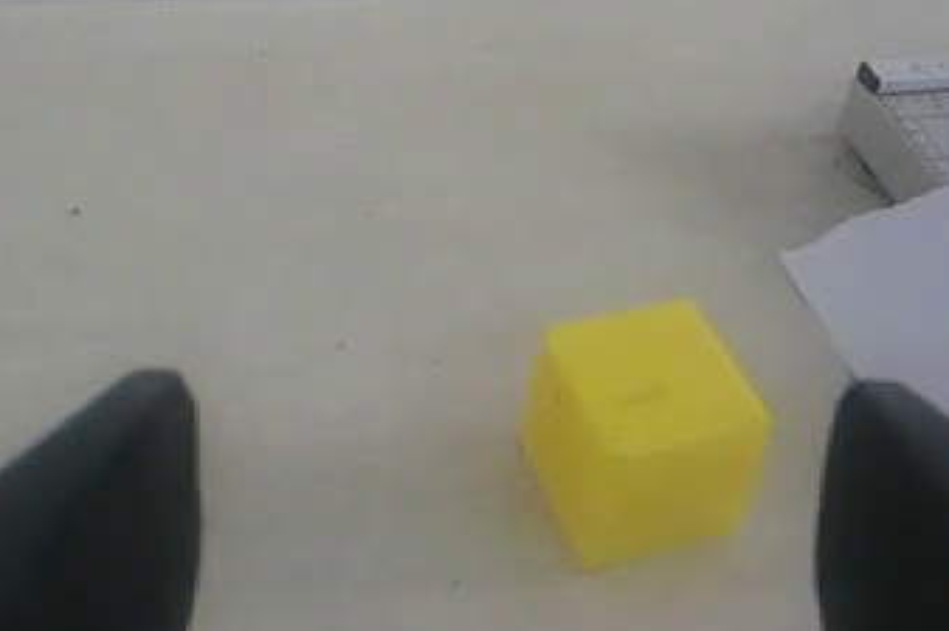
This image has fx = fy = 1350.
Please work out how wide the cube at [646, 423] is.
About 9cm.
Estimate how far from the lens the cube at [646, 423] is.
It's about 45cm away.
